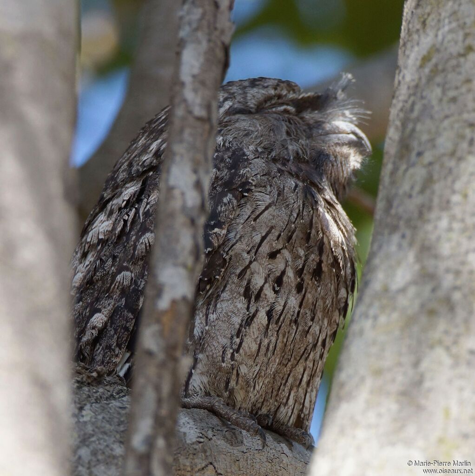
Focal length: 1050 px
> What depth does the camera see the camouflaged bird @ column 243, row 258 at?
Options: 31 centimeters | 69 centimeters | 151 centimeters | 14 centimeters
69 centimeters
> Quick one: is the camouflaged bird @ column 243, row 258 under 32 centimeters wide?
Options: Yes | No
Yes
